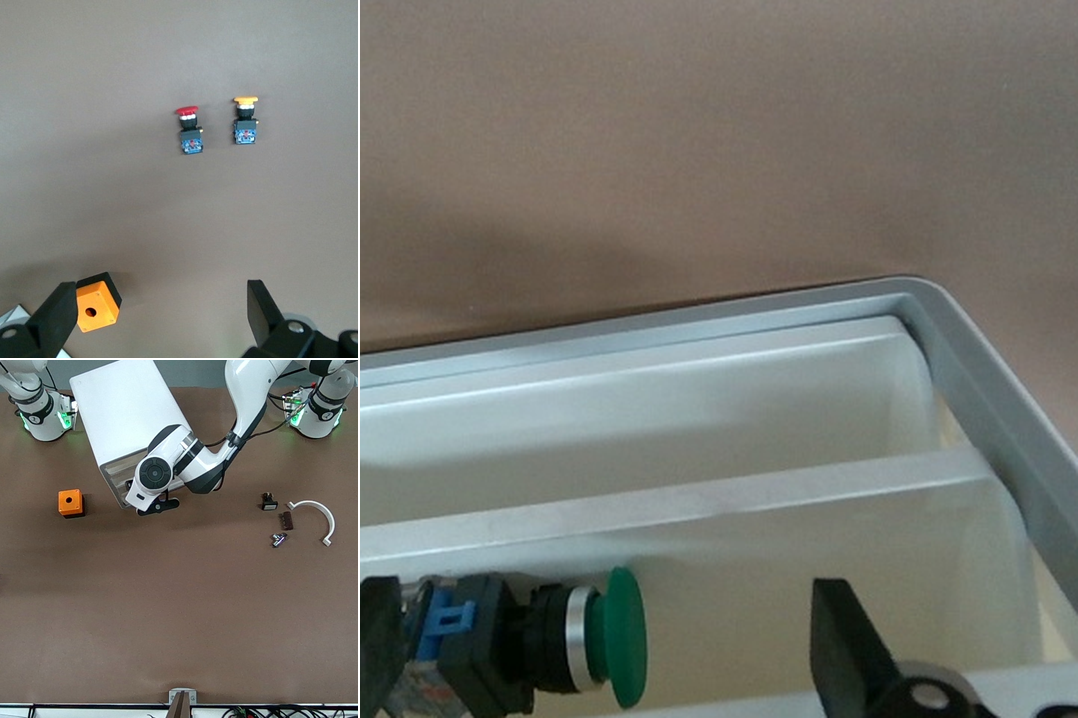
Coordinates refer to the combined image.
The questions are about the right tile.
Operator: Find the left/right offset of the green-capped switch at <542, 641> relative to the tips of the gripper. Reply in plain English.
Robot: The horizontal offset in the image from the tool tip to the green-capped switch at <542, 641> is 20 millimeters left.
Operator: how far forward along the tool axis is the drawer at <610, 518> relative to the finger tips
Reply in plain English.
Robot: In the pointing direction, the distance still to close between the jaws and the drawer at <610, 518> is 32 millimeters.
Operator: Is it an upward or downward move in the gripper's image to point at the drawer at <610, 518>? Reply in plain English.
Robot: In the wrist camera image, pointing straight at the drawer at <610, 518> requires the gripper to move up.
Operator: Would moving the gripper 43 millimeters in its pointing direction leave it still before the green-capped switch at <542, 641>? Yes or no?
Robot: no
